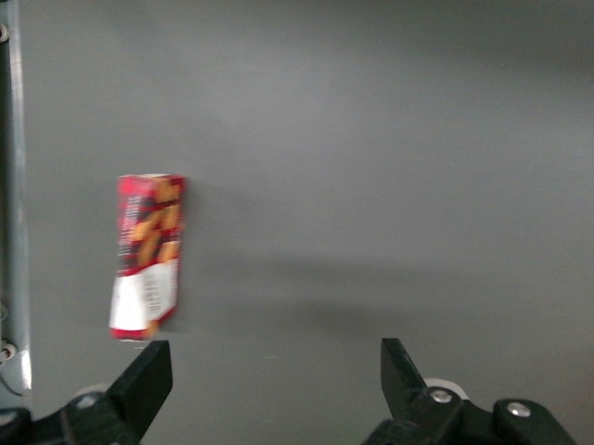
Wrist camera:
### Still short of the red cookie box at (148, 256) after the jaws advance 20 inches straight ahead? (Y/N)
N.

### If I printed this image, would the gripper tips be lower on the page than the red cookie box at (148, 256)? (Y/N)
Y.

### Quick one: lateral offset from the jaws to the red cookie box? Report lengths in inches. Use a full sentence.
The horizontal offset in the image from the tool tip to the red cookie box is 7 inches to the left.

